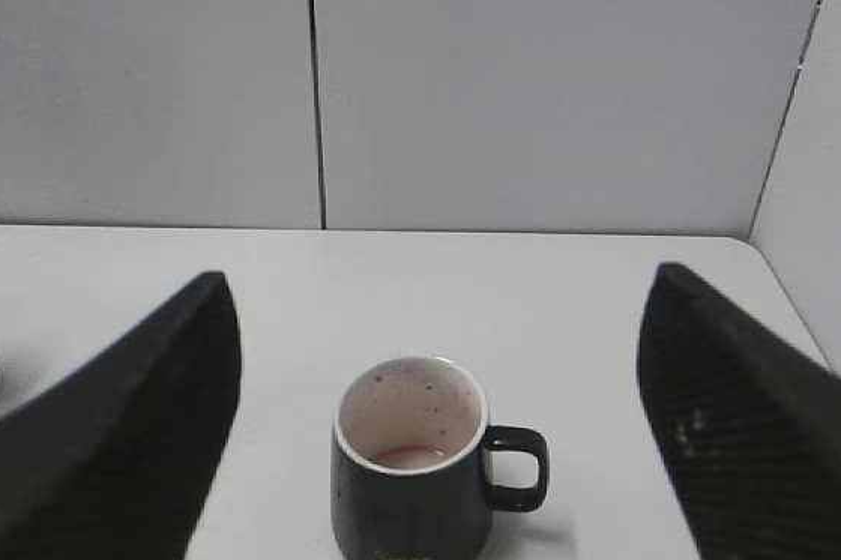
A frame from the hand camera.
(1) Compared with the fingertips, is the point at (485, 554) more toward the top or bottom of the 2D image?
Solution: bottom
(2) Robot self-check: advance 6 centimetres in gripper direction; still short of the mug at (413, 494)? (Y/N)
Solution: Y
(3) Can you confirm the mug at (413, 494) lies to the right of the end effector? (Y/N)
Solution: N
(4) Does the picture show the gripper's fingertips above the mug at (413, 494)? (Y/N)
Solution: Y
